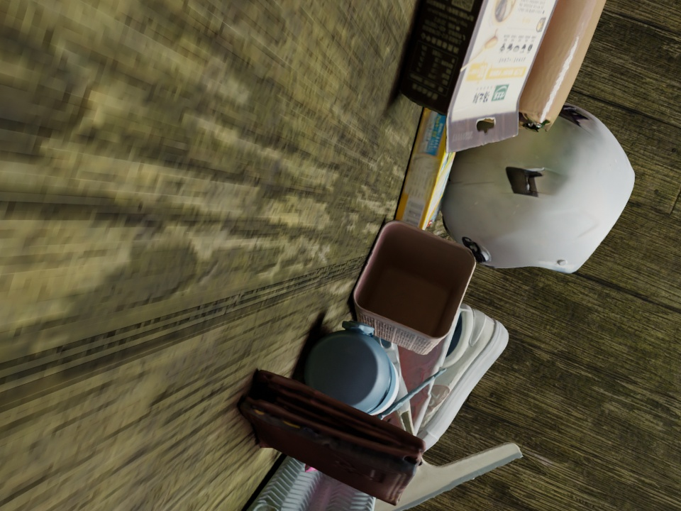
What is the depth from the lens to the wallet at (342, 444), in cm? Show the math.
Opposite edges: (241, 395), (413, 475)
Physical size across the line of sight ≈ 11.4 cm
Size in pixels = √((413 - 241)² + (475 - 395)²) = 190 px
Focal length ≈ 650 px
Depth = focal length · physical size / size in pixels = 650 · 11.4 / 190 = 39.0 cm
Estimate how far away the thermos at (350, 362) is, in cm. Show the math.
Opposite edges: (309, 352), (397, 391)
Physical size across the line of sight ≈ 8.1 cm
Size in pixels = √((397 - 309)² + (391 - 352)²) = 96 px
Depth = focal length · physical size / size in pixels = 650 · 8.1 / 96 = 54.8 cm
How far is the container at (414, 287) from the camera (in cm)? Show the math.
Opposite edges: (438, 236), (393, 343)
Physical size across the line of sight ≈ 11.0 cm
Size in pixels = √((438 - 393)² + (343 - 236)²) = 116 px
Depth = focal length · physical size / size in pixels = 650 · 11.0 / 116 = 61.6 cm
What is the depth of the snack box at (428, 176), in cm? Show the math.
Opposite edges: (443, 115), (414, 225)
Physical size across the line of sight ≈ 11.0 cm
Size in pixels = √((443 - 414)² + (225 - 115)²) = 114 px
Depth = focal length · physical size / size in pixels = 650 · 11.0 / 114 = 62.7 cm
